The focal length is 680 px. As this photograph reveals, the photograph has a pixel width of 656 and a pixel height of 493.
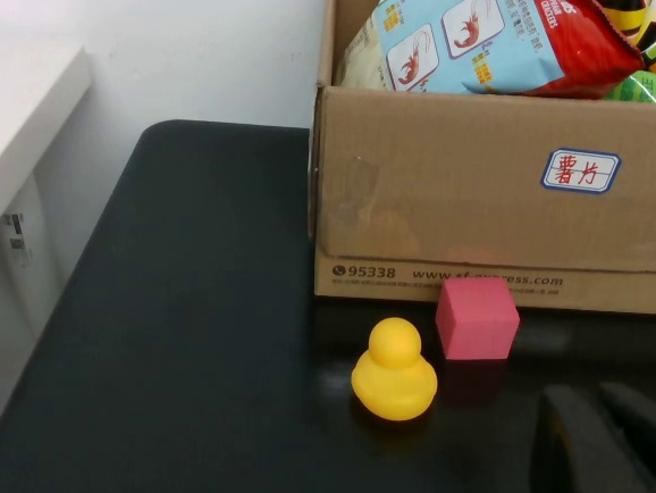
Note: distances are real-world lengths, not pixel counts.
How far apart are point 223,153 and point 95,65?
13.2 centimetres

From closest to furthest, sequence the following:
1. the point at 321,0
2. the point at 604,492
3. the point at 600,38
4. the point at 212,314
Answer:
the point at 604,492 < the point at 600,38 < the point at 212,314 < the point at 321,0

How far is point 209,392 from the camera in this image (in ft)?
1.235

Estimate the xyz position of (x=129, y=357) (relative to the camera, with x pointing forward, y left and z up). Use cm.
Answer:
(39.2, 11.4, -6.4)

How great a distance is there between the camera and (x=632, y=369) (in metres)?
0.414

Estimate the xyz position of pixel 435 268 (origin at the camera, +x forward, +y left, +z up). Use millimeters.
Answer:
(422, -66, -14)

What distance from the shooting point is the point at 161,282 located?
44.5cm

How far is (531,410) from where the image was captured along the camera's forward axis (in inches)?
15.12

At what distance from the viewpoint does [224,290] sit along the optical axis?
0.443 m

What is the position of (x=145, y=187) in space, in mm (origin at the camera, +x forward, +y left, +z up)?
(531, 141, 45)

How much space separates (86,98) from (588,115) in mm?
429

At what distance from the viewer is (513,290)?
1.426 feet

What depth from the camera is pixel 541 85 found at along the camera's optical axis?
0.343 metres

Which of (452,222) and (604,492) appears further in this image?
(452,222)

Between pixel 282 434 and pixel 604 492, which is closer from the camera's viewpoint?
pixel 604 492

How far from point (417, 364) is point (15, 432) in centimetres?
21.2

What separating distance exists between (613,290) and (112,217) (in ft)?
1.130

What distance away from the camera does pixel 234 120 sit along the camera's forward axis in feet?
2.009

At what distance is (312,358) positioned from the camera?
0.402 m

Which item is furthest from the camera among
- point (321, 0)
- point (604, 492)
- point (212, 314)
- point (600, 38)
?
point (321, 0)

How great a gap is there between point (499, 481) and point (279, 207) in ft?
0.852

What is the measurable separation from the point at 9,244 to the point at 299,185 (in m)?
0.252

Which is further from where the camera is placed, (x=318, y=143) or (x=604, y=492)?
(x=318, y=143)
